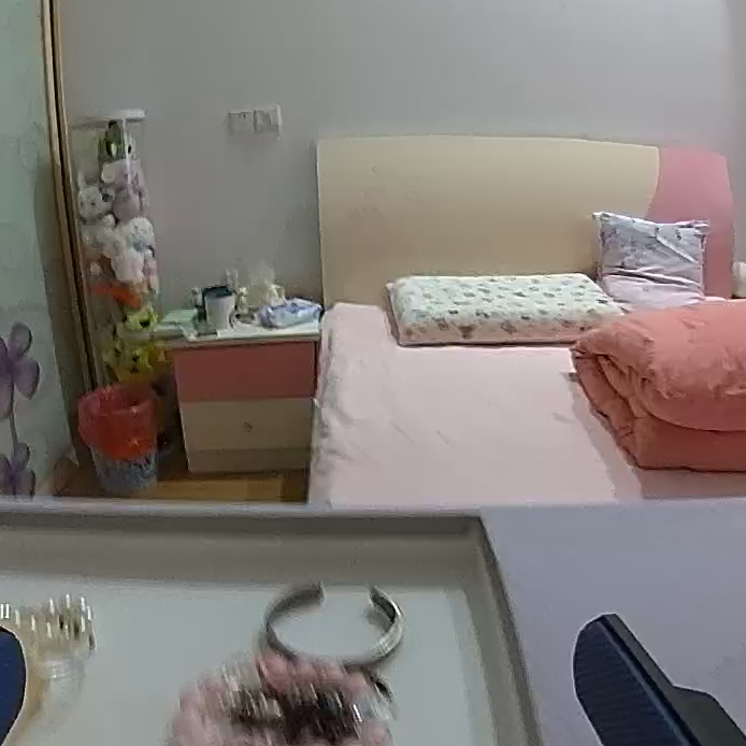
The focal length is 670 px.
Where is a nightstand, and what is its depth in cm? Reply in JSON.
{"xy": [245, 385], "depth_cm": 201.2}
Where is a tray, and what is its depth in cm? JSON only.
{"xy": [180, 589], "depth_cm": 36.3}
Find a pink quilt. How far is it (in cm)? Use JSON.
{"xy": [412, 429], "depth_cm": 129.7}
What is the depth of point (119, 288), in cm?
207.6
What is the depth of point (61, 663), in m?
0.307
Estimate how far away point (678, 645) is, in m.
0.284
